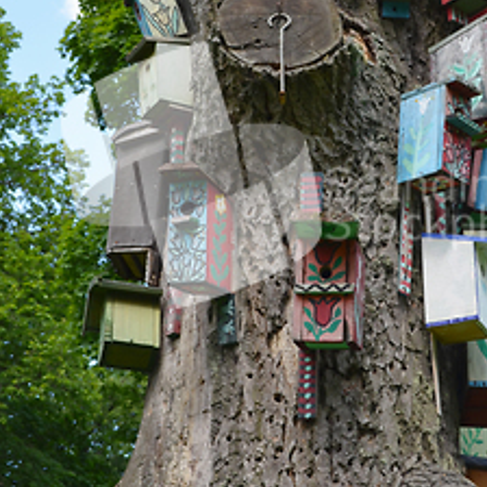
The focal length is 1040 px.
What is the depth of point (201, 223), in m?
3.002
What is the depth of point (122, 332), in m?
3.318
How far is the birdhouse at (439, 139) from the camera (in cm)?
299.6
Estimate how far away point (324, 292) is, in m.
2.676
